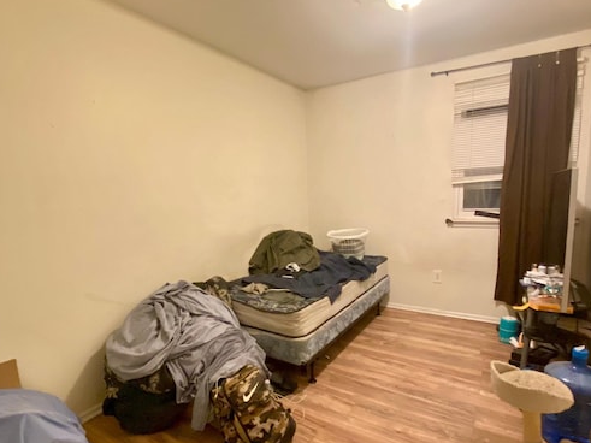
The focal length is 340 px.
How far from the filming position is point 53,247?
1.83 meters

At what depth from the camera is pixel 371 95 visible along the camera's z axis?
373 cm

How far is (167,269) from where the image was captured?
2.46 m

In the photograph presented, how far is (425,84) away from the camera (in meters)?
3.47

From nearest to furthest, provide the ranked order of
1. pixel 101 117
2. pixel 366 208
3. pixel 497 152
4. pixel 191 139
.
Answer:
pixel 101 117 < pixel 191 139 < pixel 497 152 < pixel 366 208

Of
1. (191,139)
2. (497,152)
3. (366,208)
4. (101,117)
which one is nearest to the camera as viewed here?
(101,117)

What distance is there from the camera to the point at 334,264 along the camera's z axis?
3144 mm

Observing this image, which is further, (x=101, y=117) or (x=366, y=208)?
(x=366, y=208)

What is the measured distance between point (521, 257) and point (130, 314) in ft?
10.3

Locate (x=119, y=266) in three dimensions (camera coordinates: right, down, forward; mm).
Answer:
(-1153, 299, 2148)

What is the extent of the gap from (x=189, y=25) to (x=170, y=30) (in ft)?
0.49

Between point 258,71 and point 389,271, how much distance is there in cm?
249

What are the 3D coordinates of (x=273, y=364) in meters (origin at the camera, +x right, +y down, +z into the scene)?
(-0.18, 1.13, 2.62)

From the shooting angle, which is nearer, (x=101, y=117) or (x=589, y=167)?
(x=101, y=117)

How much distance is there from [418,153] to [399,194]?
1.45 feet

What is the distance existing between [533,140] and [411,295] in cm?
179

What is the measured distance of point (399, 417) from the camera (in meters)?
1.98

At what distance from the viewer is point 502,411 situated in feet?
6.61

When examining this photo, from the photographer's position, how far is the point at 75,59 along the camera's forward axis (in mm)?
1956

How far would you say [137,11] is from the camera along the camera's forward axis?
226 centimetres

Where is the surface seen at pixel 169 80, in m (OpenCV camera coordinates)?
(-0.93, -1.02, 2.50)

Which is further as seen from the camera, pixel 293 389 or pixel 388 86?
pixel 388 86

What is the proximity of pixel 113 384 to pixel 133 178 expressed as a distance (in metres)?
1.28
